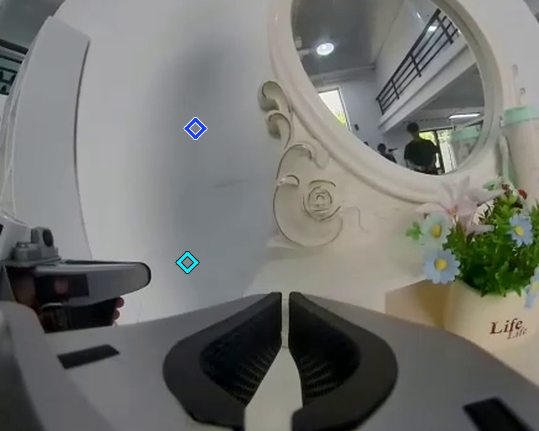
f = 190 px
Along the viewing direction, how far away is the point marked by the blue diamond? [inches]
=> 15.0 inches.
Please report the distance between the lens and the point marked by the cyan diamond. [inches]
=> Around 16.9 inches.
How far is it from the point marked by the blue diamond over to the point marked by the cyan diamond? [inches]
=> approx 12.3 inches
